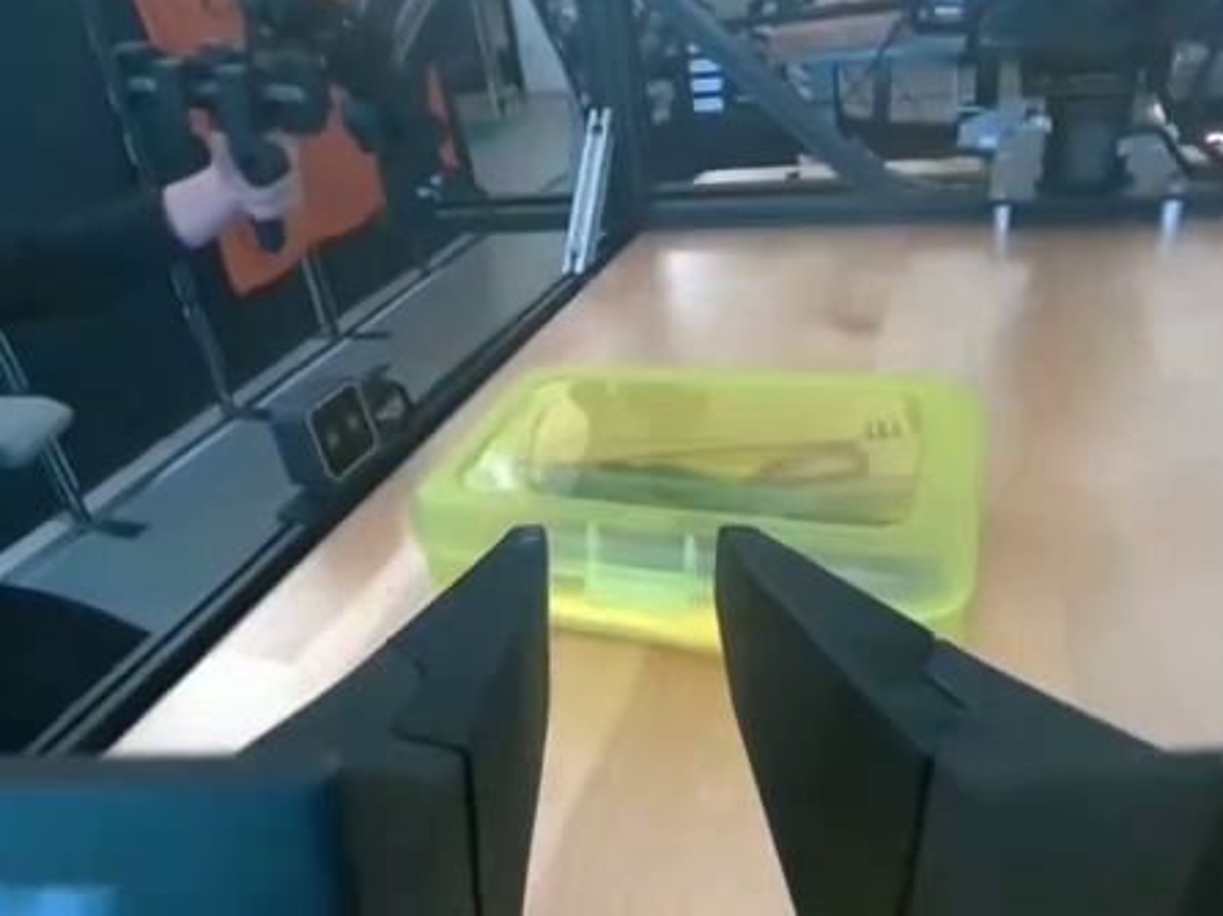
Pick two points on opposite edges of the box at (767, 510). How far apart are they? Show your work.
Physical size ≈ 20.4 cm
Edge pixels: (415, 502), (977, 516)
Size in pixels = √((977 − 415)² + (516 − 502)²) = 562 px
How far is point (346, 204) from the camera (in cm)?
290.2
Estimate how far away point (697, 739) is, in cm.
29.9
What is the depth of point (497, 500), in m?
0.343
